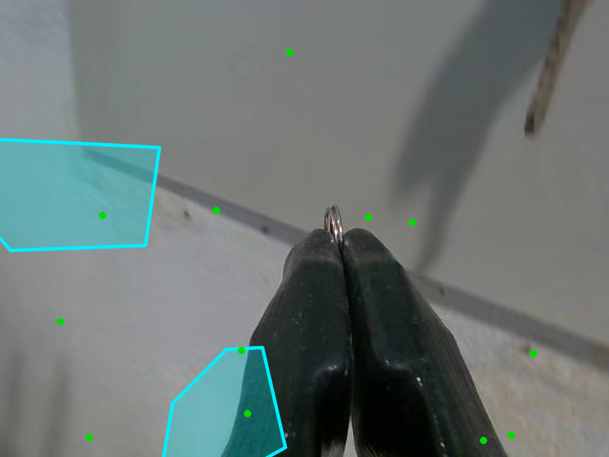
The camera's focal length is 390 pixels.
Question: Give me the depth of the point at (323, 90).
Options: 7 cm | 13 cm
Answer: 13 cm

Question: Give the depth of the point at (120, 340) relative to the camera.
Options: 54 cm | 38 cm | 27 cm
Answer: 27 cm

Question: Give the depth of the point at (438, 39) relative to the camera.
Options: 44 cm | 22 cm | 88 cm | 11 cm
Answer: 11 cm

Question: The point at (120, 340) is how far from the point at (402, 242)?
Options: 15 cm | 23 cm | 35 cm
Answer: 23 cm

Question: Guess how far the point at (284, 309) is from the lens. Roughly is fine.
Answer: 7 cm

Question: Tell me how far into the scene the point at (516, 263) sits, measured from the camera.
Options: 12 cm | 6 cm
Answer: 12 cm

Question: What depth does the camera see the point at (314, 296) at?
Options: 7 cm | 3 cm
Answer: 7 cm

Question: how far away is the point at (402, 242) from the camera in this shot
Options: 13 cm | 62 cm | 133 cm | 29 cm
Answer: 13 cm

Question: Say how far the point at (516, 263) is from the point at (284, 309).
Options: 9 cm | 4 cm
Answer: 9 cm

